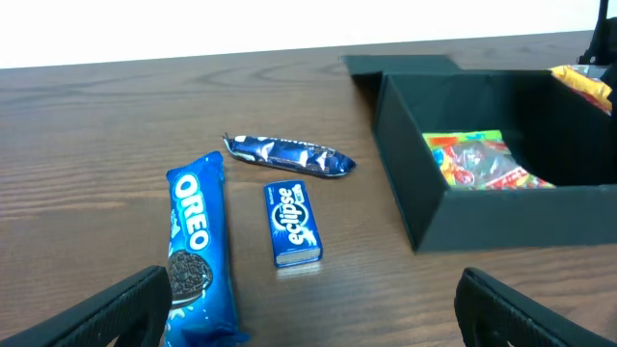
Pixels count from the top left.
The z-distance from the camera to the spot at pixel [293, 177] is 0.334 meters.
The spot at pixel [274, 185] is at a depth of 0.293 meters.
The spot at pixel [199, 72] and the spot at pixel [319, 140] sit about 0.263 meters from each other.
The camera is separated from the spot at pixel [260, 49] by 0.588 meters.
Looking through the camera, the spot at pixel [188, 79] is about 0.493 meters away.
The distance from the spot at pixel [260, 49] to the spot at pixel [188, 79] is 0.161 meters.
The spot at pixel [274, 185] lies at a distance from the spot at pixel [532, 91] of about 0.321 meters.
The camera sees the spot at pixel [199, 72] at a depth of 0.511 meters.
